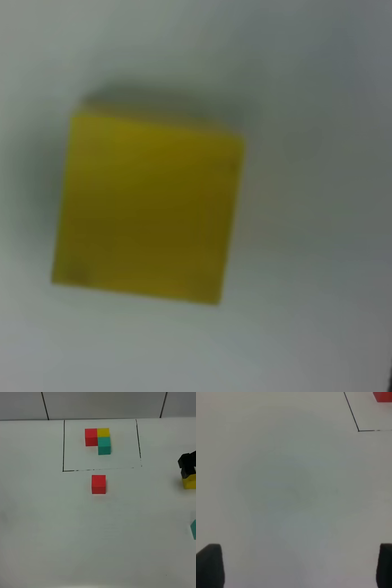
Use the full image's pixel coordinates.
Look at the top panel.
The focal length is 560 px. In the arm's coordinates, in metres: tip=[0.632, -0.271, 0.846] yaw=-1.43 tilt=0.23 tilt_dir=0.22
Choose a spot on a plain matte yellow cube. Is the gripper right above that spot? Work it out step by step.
Plain matte yellow cube: at (149, 206)
Going straight down, the gripper lands at: (134, 295)
Offset right in the image ≈ 0.003 m
Offset up in the image ≈ 0.023 m
Image right, in the arm's axes = (cos(yaw), sin(yaw)) = (cos(-1.43), sin(-1.43)) = (0.140, -0.990)
Image up, in the arm's axes = (-sin(yaw), cos(yaw)) = (0.990, 0.140)
Move = offset right × image right + offset up × image up = 0.003 × (0.140, -0.990) + 0.023 × (0.990, 0.140) = (0.023, 0.000) m
New position = tip + move = (0.632, -0.271) + (0.023, 0.000) = (0.655, -0.271) m
Distance to move = √(0.023² + 0.000²) = 0.023 m
Lined up (within 0.02 m)? 0.023 ≥ 0.02, so no
